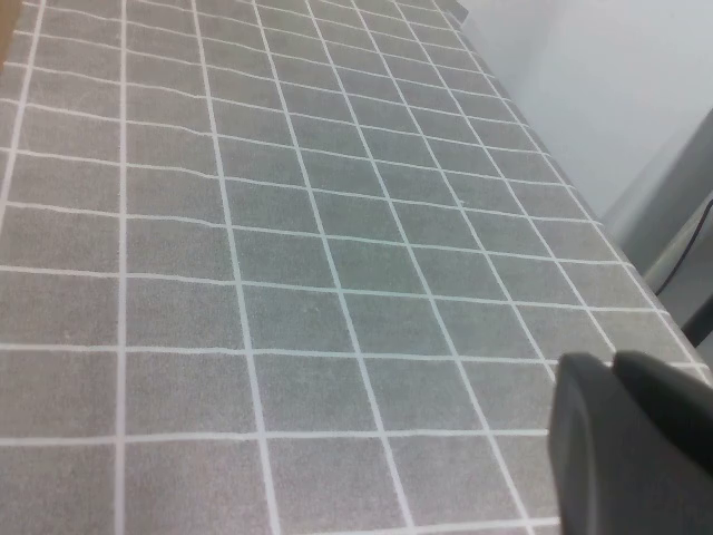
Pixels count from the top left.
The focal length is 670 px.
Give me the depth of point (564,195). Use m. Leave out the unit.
0.462
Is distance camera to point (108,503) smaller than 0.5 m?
yes
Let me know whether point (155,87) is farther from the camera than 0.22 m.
yes
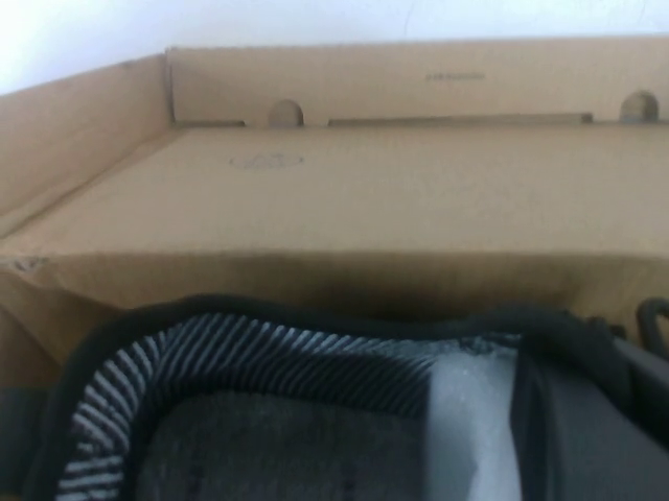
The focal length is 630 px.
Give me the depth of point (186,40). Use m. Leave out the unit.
0.338
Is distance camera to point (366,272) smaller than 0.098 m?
no
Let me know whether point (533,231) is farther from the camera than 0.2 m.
no
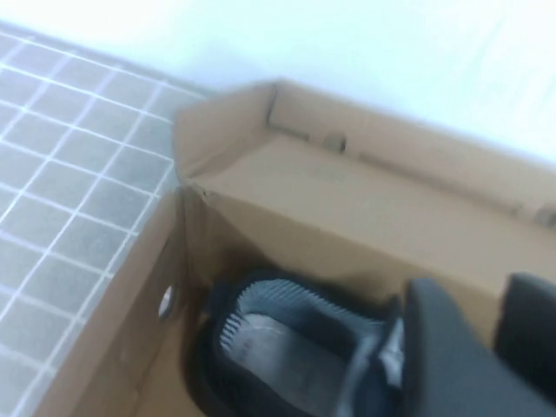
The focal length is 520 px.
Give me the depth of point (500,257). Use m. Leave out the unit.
0.323
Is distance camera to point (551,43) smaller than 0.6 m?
yes
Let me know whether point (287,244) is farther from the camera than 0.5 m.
no
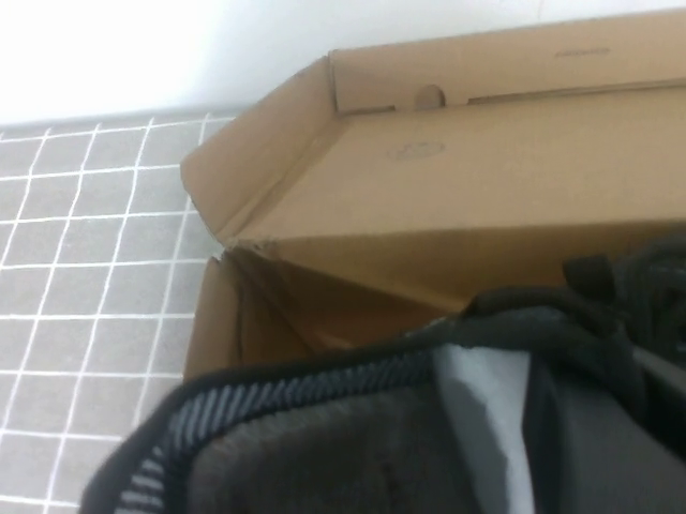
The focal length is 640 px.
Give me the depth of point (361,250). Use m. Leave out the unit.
0.261
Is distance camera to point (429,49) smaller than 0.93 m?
yes
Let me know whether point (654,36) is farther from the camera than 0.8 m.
no
